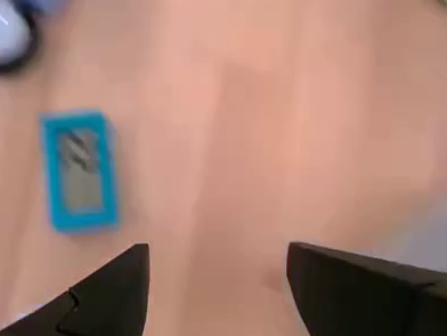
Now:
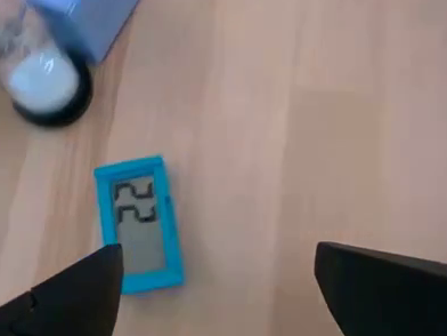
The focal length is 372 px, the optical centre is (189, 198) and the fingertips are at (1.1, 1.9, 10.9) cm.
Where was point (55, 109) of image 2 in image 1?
[5, 59]
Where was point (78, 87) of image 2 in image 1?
[28, 40]
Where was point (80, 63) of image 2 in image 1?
[29, 16]
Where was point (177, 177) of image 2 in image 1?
[118, 131]
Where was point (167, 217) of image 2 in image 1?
[107, 168]
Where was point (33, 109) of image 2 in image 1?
out of view
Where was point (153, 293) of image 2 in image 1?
[90, 233]
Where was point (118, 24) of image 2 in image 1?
out of view
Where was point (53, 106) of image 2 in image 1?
[2, 56]
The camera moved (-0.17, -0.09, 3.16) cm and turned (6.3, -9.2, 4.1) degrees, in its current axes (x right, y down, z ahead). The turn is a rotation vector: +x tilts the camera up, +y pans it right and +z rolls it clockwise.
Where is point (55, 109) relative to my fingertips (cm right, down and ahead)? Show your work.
Same point in image 1: (5, 59)
Lens distortion: small, but the point shifts too little to triangulate reliably
Depth by eye ≈ 19.8 cm
Right of the camera = (x - centre x) × depth / focal length = (55 - 189) × 19.8 / 372 = -7.1 cm
Down from the camera = (y - centre y) × depth / focal length = (109 - 198) × 19.8 / 372 = -4.7 cm
Offset = (right, down, depth) - fingertips = (-7.1, -4.7, 19.8) - (1.1, 1.9, 10.9) = (-8.2, -6.6, 8.9) cm
Between the fingers? no
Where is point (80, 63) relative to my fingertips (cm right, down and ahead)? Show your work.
Same point in image 1: (29, 16)
Lens distortion: small, but the point shifts too little to triangulate reliably
Depth by eye ≈ 20.4 cm
Right of the camera = (x - centre x) × depth / focal length = (80 - 189) × 20.4 / 372 = -6.0 cm
Down from the camera = (y - centre y) × depth / focal length = (63 - 198) × 20.4 / 372 = -7.4 cm
Offset = (right, down, depth) - fingertips = (-6.0, -7.4, 20.4) - (1.1, 1.9, 10.9) = (-7.1, -9.3, 9.5) cm
Between the fingers? no
